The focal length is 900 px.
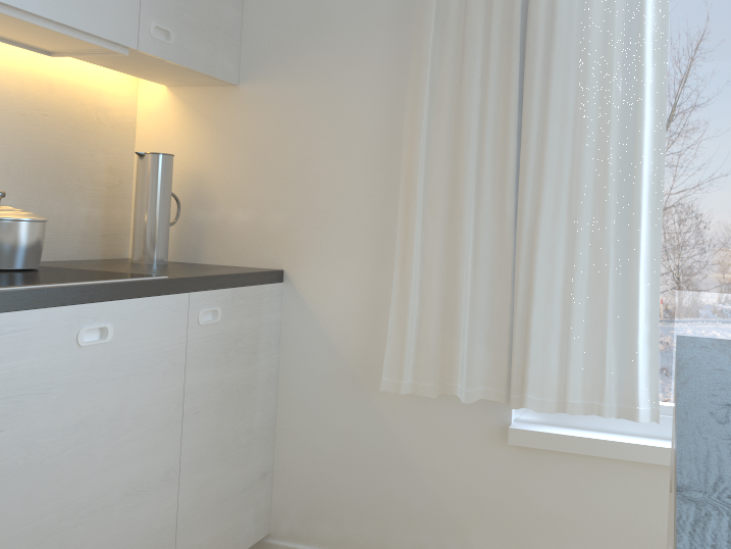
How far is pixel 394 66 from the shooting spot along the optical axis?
279 centimetres

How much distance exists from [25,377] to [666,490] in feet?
5.73

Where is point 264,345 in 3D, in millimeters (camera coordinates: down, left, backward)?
(220, 315, -2835)

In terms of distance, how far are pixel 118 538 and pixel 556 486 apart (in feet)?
4.09

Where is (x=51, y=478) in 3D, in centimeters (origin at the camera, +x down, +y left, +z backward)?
(42, 65, -189)

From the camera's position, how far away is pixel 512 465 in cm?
272

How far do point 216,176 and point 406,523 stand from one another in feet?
4.16

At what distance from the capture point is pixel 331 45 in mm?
2850

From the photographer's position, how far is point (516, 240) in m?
2.59

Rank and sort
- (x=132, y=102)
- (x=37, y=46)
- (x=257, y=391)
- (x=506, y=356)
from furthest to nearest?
1. (x=132, y=102)
2. (x=257, y=391)
3. (x=506, y=356)
4. (x=37, y=46)

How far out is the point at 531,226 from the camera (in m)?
2.56

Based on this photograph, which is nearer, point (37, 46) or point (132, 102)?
point (37, 46)

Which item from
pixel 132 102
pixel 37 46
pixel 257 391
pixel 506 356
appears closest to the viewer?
pixel 37 46

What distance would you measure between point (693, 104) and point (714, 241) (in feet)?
1.30

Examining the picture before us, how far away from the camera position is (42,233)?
225 centimetres

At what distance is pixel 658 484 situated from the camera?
258 cm

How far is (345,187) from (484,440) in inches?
34.8

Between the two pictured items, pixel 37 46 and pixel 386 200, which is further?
pixel 386 200

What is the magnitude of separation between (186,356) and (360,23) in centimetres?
119

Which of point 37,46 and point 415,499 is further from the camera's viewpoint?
point 415,499

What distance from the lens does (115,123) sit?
298cm

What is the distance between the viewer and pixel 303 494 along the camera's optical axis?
2.94 metres

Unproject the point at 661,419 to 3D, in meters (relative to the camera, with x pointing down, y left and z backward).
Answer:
(0.41, -0.84, -2.63)
